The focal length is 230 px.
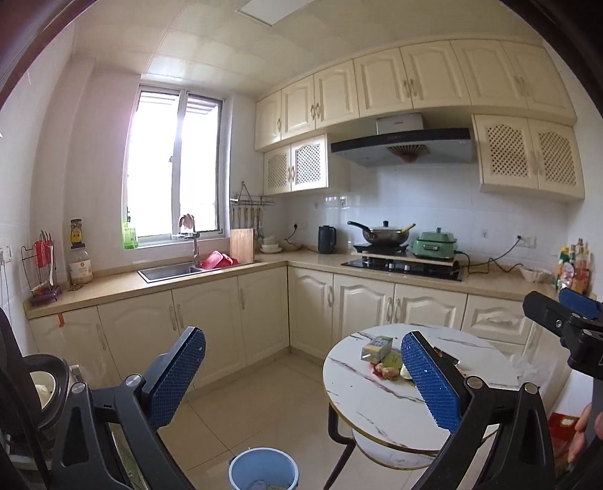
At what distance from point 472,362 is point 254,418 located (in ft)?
3.73

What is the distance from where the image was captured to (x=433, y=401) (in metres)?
0.08

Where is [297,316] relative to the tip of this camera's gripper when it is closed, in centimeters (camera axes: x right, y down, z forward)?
(-2.8, 35.2, 169.3)

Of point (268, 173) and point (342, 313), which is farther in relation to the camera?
point (268, 173)

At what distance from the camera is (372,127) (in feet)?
4.84

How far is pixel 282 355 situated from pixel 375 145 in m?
1.65

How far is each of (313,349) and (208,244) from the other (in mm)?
1176

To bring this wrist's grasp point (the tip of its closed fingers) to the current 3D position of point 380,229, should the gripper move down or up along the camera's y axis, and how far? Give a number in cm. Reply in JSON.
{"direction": "up", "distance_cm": 26.9}

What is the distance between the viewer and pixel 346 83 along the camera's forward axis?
4.452 feet

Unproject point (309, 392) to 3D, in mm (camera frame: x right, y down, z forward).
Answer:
(50, 798, 1374)

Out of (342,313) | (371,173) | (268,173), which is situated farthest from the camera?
(268,173)

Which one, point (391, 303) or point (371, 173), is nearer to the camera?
point (391, 303)

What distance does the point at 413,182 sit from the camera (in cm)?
160.7

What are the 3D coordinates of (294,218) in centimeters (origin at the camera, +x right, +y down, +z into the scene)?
(-6.9, -48.8, 243.2)

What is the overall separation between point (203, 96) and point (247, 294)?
1881mm

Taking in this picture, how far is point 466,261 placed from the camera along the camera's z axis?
1.39 metres

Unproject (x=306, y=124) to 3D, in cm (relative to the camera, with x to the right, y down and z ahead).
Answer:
(4.2, -112.8, 166.8)

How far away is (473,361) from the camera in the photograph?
1.522 feet

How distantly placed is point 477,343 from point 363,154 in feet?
4.43

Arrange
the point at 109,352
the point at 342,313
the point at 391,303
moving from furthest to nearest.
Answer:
1. the point at 342,313
2. the point at 391,303
3. the point at 109,352

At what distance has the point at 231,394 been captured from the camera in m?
1.32

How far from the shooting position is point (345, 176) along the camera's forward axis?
1930mm

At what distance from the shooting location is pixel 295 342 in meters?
1.90

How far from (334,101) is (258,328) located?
5.793ft

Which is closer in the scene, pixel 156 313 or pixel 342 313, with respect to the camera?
pixel 156 313

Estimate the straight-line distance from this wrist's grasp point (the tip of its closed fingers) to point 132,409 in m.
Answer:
0.10

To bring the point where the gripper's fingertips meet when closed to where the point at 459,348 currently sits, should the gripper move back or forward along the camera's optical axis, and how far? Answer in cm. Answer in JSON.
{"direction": "forward", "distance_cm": 41.1}
